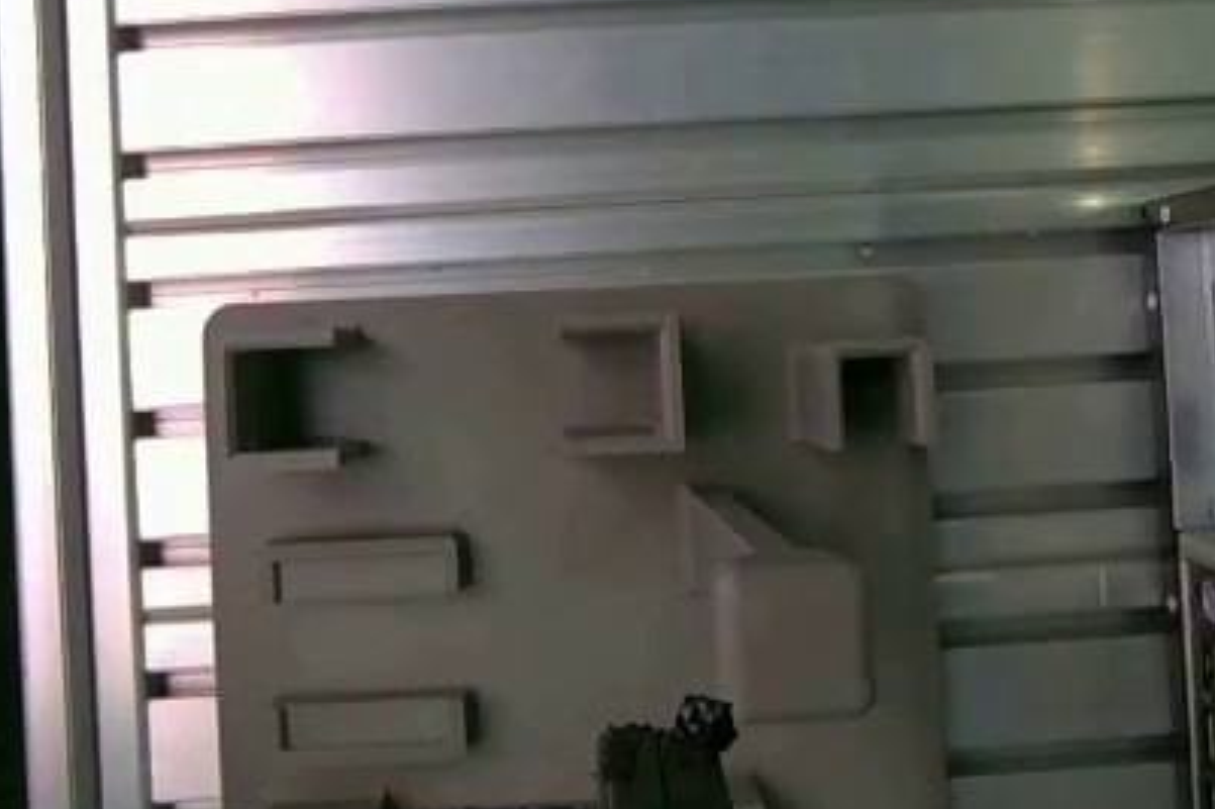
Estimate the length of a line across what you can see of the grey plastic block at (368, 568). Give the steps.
Actual size ≈ 5.6 cm
Edges: (271, 571), (462, 566)
Apparent size = sqrt((462 - 271)^2 + (571 - 566)^2) = 191 px
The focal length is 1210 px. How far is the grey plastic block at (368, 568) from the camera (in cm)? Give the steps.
Depth = focal length * actual size / apparent size = 1210 * 5.6 / 191 = 35.5 cm
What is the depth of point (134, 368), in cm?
36.9
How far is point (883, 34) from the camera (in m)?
0.38
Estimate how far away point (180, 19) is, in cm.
37.3
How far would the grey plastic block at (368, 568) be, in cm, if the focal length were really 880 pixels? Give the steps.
Depth = focal length * actual size / apparent size = 880 * 5.6 / 191 = 25.8 cm
